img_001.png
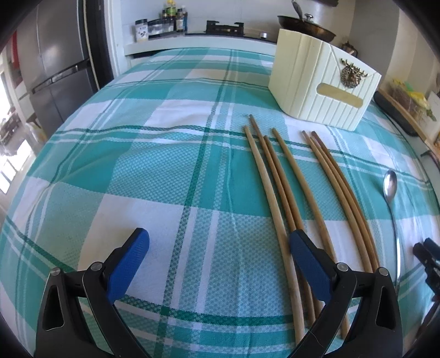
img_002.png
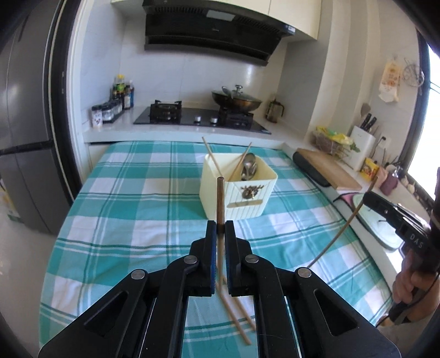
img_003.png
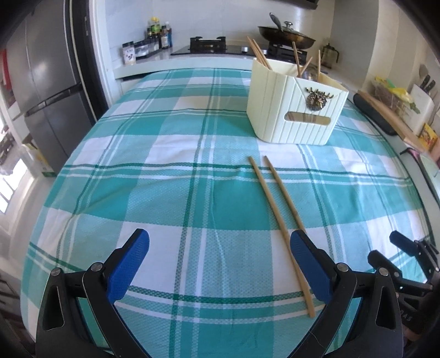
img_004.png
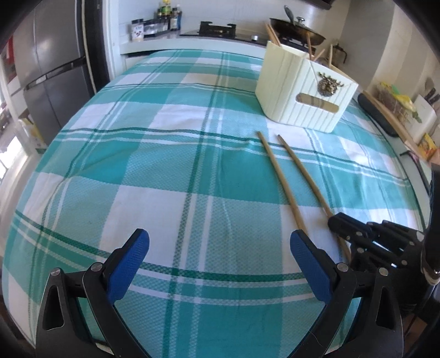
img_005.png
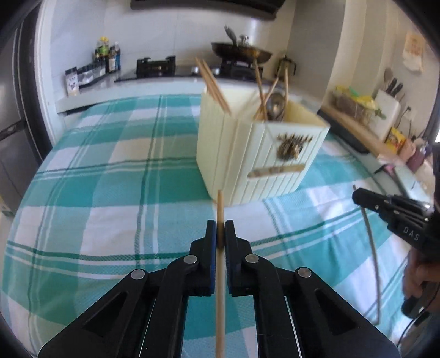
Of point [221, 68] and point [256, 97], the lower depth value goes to point [256, 97].
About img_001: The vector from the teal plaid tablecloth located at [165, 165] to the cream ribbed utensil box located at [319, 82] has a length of 21.3cm.
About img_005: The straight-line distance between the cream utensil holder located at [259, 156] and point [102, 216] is 21.0cm.
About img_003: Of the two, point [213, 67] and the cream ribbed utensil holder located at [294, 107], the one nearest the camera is the cream ribbed utensil holder located at [294, 107].
